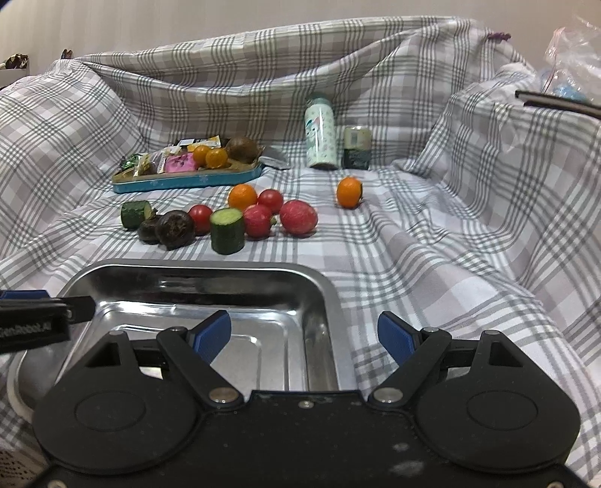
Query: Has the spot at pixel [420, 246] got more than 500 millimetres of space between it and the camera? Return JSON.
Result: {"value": false}
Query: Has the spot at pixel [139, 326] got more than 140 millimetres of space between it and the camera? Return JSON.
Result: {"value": true}
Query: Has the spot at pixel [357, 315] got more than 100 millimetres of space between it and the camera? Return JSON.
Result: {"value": true}
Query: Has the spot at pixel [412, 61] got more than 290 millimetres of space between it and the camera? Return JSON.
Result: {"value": true}
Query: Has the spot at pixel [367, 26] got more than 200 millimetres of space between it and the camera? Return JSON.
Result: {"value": true}
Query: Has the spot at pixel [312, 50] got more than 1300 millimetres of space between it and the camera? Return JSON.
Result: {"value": false}
